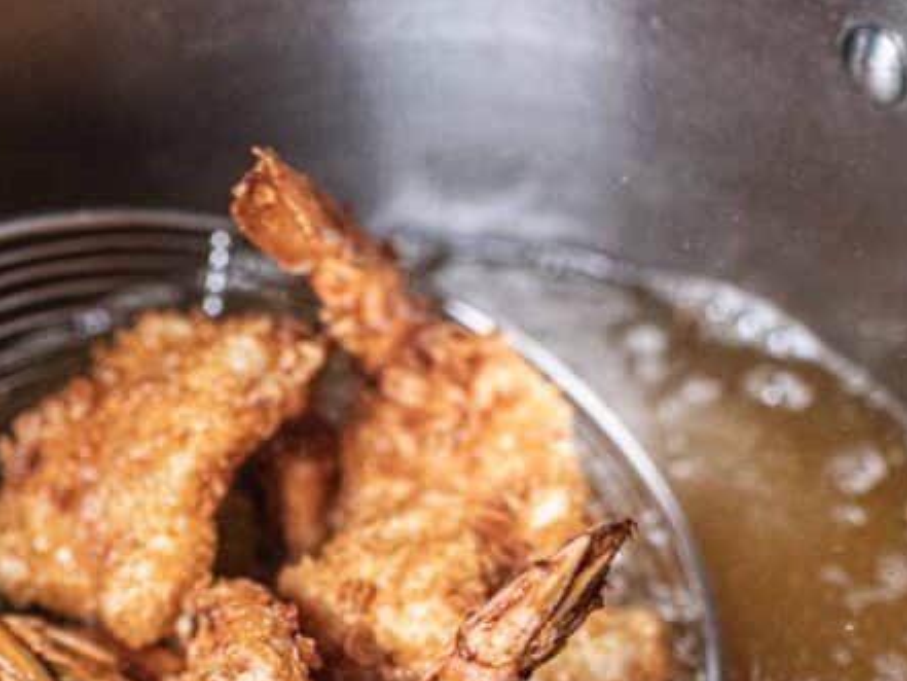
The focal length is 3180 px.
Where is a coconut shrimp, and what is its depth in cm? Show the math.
Location: (410, 449)
Opposite edges: (266, 149), (434, 655)
Apparent size = √((434 - 266)² + (655 - 149)²) = 533 px
Physical size ≈ 8.0 cm
Depth = focal length × physical size / apparent size = 3180 × 8.0 / 533 = 47.7 cm
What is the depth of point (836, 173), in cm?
49.3
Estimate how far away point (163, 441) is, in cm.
46.8
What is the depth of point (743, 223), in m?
0.52
